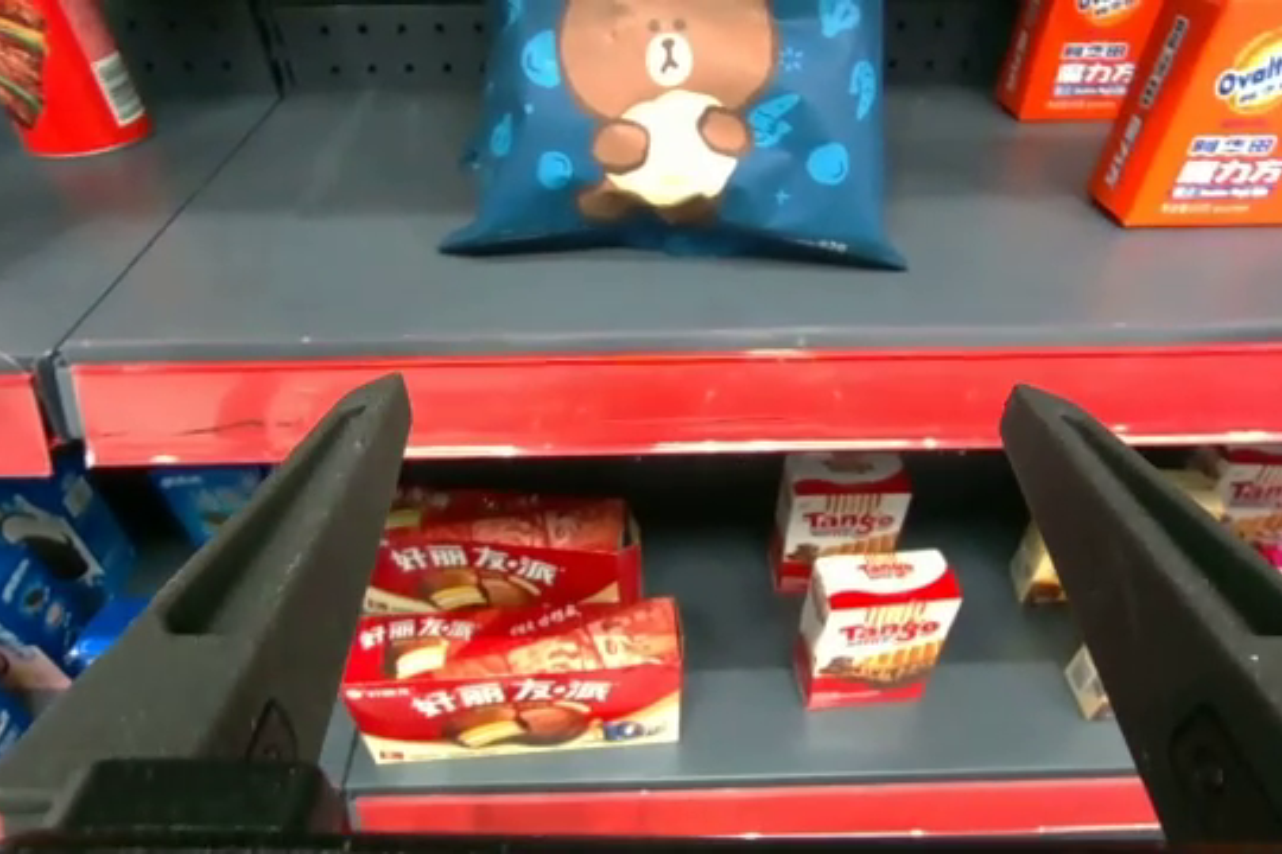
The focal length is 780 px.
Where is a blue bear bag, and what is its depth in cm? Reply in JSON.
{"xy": [677, 138], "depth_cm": 32.8}
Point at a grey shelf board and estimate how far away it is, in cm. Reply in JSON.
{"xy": [293, 271], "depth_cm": 35.0}
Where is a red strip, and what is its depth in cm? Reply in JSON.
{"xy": [1036, 805], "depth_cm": 60.0}
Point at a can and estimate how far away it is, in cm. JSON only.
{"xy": [39, 43], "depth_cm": 40.8}
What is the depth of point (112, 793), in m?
0.059
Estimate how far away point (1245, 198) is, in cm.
36.5
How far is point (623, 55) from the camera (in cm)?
32.0
